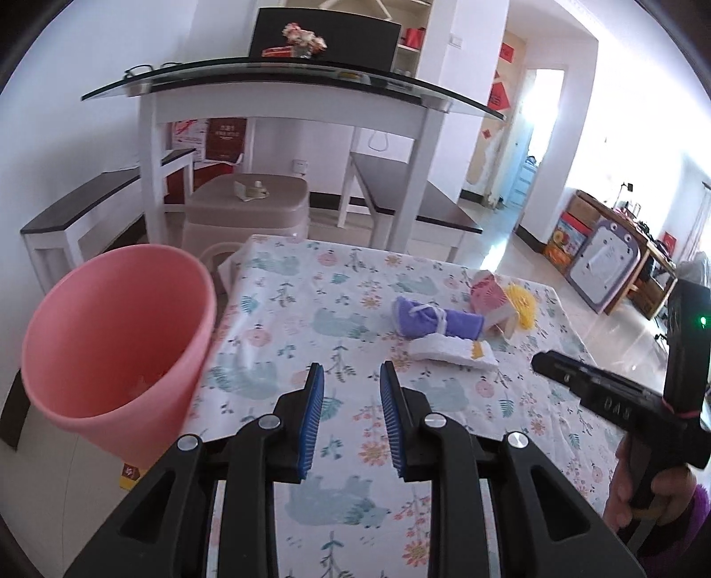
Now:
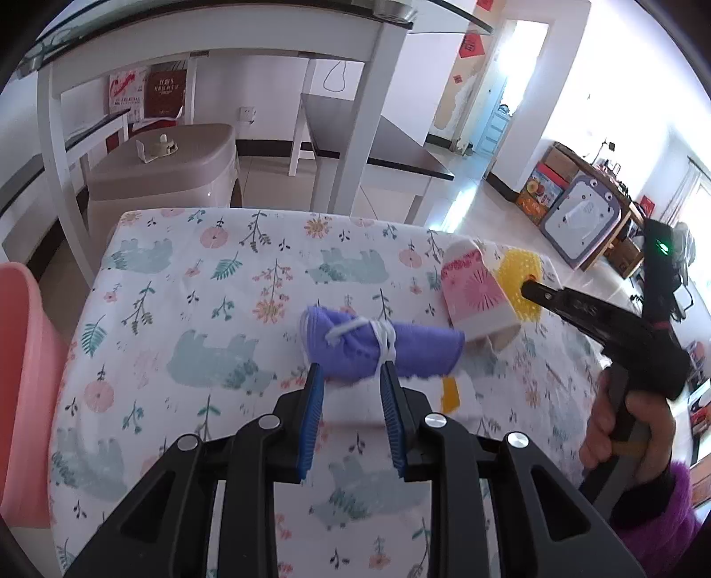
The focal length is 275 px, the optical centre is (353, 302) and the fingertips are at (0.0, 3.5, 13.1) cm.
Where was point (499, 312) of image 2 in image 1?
[506, 308]
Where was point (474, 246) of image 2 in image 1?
[491, 273]
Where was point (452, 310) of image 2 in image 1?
[477, 311]
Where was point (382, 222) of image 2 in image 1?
[432, 260]
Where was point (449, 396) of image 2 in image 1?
[476, 350]
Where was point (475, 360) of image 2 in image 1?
[493, 342]
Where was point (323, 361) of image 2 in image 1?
[407, 325]
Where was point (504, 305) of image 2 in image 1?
[508, 304]
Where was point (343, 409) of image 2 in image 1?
[420, 347]
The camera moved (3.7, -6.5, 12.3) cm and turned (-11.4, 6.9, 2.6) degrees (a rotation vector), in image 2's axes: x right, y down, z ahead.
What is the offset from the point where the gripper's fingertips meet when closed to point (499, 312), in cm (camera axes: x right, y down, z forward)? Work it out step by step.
Same point in image 1: (506, 308)
Lens distortion: significant, but it mostly cancels in the depth
With the camera's turn undone = (506, 308) rotated by (11.4, -6.9, -2.6) degrees = (466, 248)
Disparity in y = 248 − 312 = -64 px
Pixels from centre = 248 − 302 = -54 px
Depth = (focal length × move down − pixels from centre × move ahead) ÷ disparity = (275 × (-6.5) − (-54) × 12.3) ÷ (-64) = (-1787.5 − (-664.2)) ÷ (-64) = -1123.3 ÷ (-64) = 17.6 cm
Right of the camera ≈ 10.4 cm
Down from the camera ≈ 0.7 cm
From the fingertips = (right, down, depth) − fingertips = (10.4, 0.7, 17.6) − (0.0, 3.5, 13.1) = (10.4, -2.8, 4.5) cm
If I closed now, would that point be between the fingertips? no
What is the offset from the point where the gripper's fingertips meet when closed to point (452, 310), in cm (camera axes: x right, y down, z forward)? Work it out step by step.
Same point in image 1: (477, 311)
Lens distortion: small
With the camera's turn undone = (477, 311) rotated by (11.4, -6.9, -2.6) degrees = (440, 252)
Disparity in y = 252 − 310 = -58 px
Pixels from centre = 252 − 302 = -50 px
Depth = (focal length × move down − pixels from centre × move ahead) ÷ disparity = (275 × (-6.5) − (-50) × 12.3) ÷ (-58) = (-1787.5 − (-615)) ÷ (-58) = -1172.5 ÷ (-58) = 20.2 cm
Right of the camera ≈ 7.6 cm
Down from the camera ≈ 0.6 cm
From the fingertips = (right, down, depth) − fingertips = (7.6, 0.6, 20.2) − (0.0, 3.5, 13.1) = (7.6, -2.9, 7.1) cm
If I closed now, would that point be between the fingertips? no
